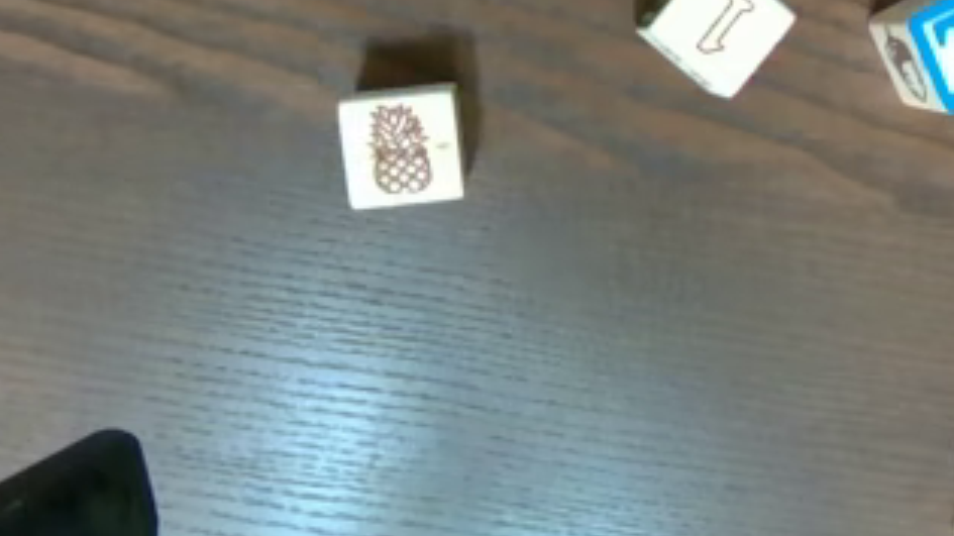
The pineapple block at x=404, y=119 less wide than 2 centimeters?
No
